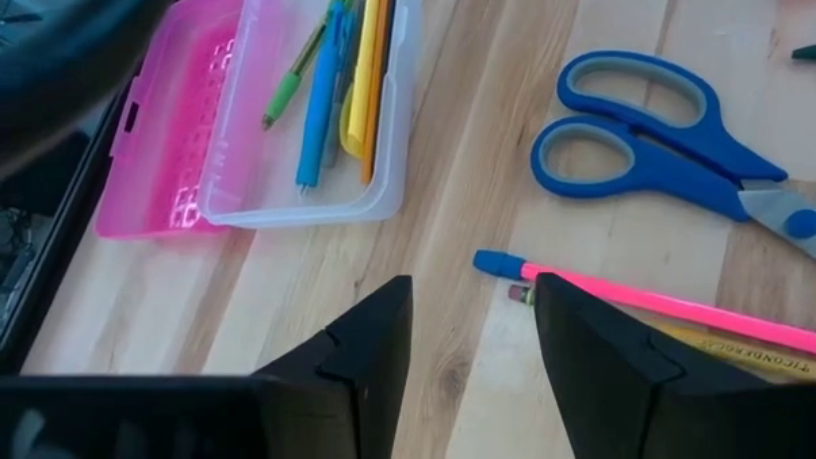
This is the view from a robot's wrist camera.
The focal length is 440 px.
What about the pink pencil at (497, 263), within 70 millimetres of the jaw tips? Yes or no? no
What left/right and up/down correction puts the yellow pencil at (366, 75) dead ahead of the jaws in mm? left: 54 millimetres, up: 47 millimetres
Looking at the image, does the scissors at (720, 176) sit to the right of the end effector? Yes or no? yes
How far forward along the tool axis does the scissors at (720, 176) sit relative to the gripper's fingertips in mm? roughly 71 millimetres
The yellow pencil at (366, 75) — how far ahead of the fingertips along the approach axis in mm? roughly 190 millimetres
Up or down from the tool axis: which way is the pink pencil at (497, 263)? down
